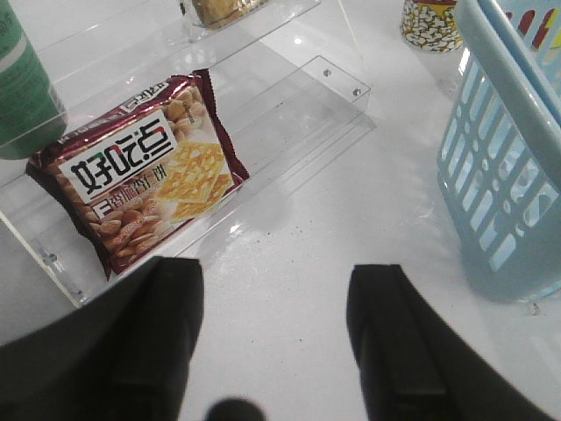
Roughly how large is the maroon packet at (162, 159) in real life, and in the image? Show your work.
Physical span: about 13.6 cm
Opposite edges: (71, 216), (221, 124)
Apparent span = sqrt((221 - 71)^2 + (216 - 124)^2) = 176 px
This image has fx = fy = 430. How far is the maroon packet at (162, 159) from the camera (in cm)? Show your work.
Distance from the camera = focal length * physical span / apparent span = 430 * 13.6 / 176 = 33.2 cm
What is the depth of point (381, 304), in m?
0.095
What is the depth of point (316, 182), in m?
0.433
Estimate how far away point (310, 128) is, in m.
0.474
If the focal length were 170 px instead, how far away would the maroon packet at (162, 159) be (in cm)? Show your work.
Distance from the camera = focal length * physical span / apparent span = 170 * 13.6 / 176 = 13.1 cm
